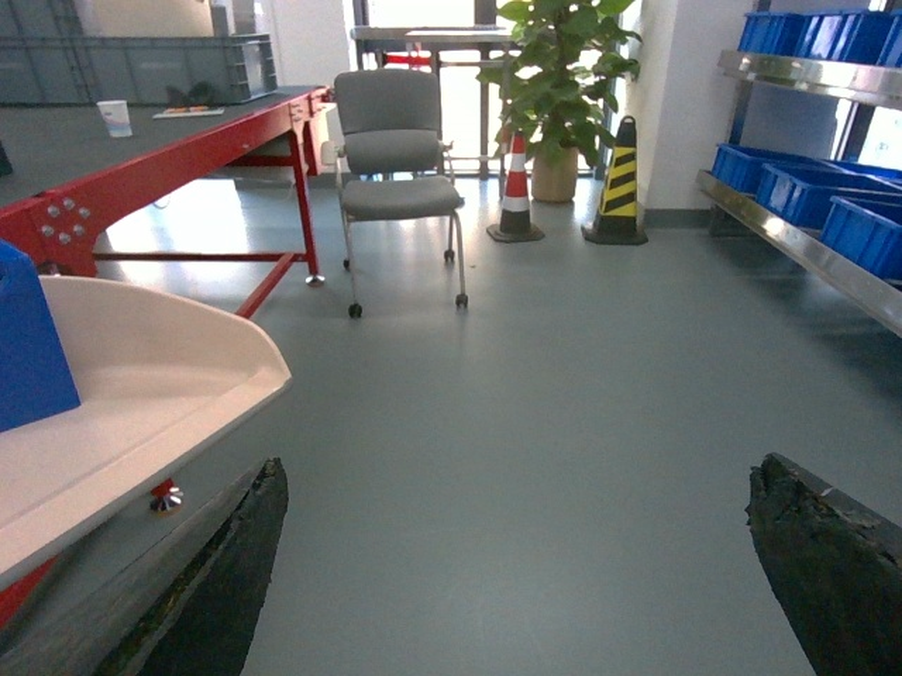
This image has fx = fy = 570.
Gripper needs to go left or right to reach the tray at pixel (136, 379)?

left

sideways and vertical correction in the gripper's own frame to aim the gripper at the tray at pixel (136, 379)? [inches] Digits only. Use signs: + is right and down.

(-7.5, 3.9)

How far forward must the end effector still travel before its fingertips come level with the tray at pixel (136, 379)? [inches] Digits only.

7.1

